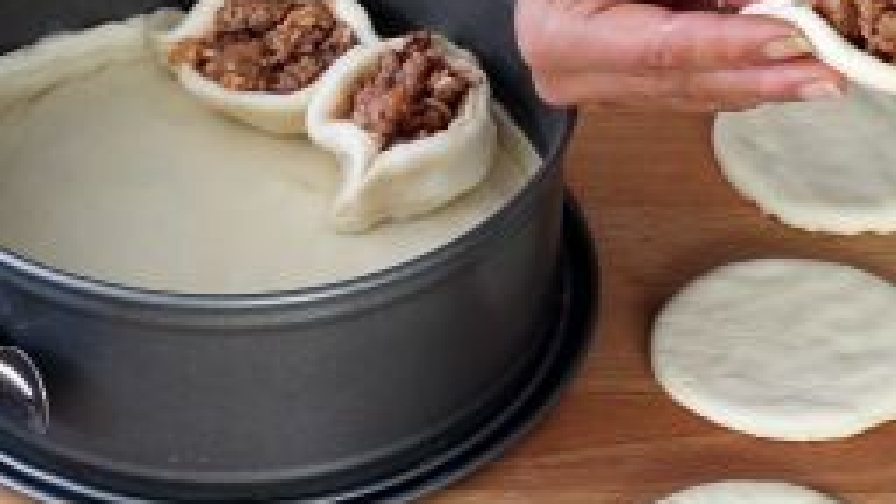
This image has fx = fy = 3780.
estimated depth of the raw dough near [159, 173]: 1.29 m
real distance the filled dough in pan near [264, 47] to the raw dough near [159, 173]: 0.06 m
depth reading for the filled dough in pan near [264, 47]: 1.31 m
